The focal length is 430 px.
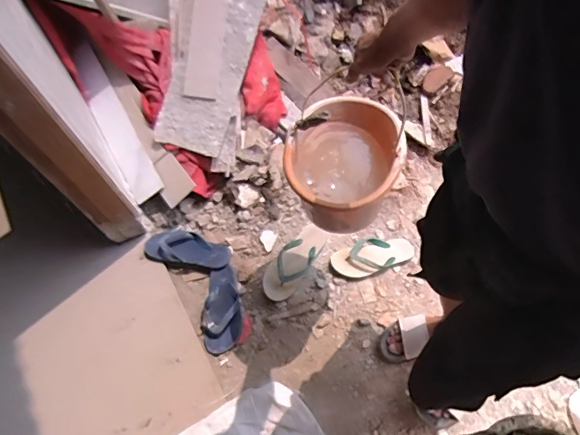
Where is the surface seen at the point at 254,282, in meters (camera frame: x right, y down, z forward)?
(-0.102, 0.194, 1.280)

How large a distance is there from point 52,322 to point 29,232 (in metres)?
0.386

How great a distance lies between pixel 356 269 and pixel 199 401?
55.7cm

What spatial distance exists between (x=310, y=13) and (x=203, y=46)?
48.5 cm

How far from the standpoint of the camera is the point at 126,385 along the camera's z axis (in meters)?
1.170

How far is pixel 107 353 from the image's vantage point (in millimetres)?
1228

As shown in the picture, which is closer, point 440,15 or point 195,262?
point 440,15

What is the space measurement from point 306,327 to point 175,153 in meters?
0.669

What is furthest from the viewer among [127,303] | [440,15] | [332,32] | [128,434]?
[332,32]

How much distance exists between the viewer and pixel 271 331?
3.974ft

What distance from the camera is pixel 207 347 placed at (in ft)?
3.879

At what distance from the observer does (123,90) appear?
145.7 centimetres

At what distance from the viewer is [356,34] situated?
65.24 inches

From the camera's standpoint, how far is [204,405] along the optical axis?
3.617 feet

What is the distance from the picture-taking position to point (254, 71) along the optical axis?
144.5 centimetres

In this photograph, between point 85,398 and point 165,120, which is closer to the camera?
point 85,398

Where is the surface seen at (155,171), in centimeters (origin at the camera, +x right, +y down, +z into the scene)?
(-42.0, -14.5, 139.7)

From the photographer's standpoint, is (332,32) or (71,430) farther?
(332,32)

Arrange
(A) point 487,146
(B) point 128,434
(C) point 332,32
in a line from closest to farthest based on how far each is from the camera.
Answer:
1. (A) point 487,146
2. (B) point 128,434
3. (C) point 332,32

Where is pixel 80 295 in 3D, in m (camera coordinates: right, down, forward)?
(-0.612, 0.231, 1.314)

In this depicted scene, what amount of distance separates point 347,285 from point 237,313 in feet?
1.082

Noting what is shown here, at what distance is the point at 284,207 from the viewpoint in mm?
1374

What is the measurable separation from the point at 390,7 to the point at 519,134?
1.611m
